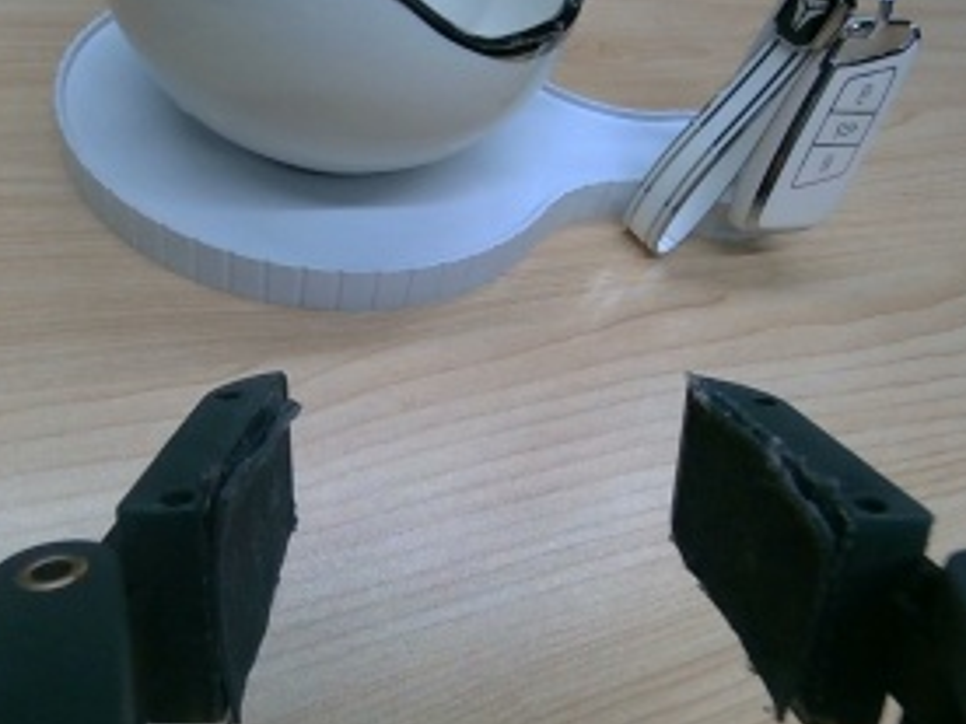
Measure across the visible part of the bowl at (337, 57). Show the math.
Physical size ≈ 10.3 cm
Edges: (152, 71), (544, 71)
Size in the image = 544 - 152 = 392 px
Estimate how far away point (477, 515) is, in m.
0.186
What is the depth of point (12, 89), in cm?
25.2
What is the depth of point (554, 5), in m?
0.217
